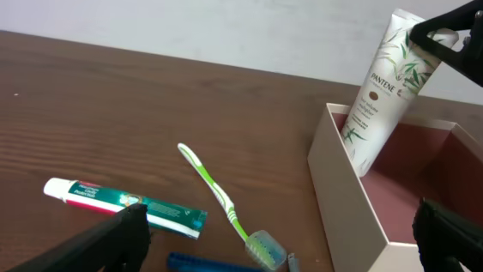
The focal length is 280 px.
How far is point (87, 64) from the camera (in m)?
0.481
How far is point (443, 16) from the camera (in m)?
0.236
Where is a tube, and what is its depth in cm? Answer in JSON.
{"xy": [90, 196], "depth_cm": 25.1}
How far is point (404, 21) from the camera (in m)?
0.259
